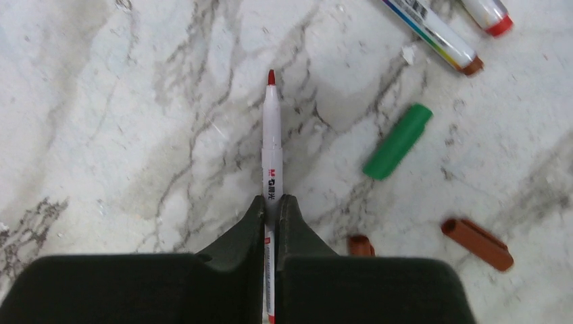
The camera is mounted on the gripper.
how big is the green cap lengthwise 4.1cm
